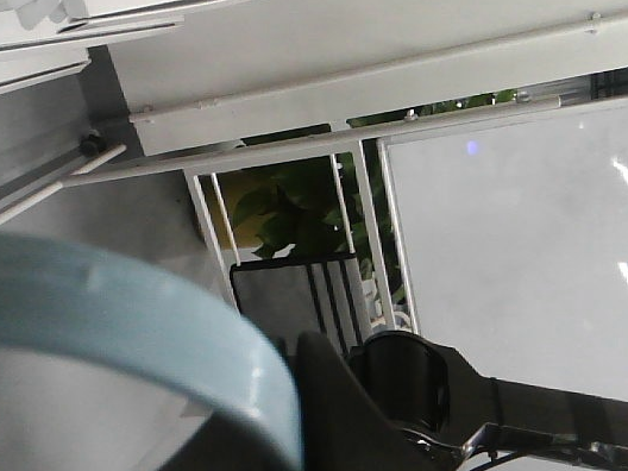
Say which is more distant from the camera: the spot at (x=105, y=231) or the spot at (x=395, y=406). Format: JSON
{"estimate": "spot at (x=105, y=231)"}
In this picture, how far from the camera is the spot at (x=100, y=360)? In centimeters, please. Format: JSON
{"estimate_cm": 6.7}
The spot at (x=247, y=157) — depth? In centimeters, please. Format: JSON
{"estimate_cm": 115.6}
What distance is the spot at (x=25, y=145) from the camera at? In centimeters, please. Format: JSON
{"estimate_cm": 128.4}
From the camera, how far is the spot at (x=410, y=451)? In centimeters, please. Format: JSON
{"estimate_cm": 7.8}
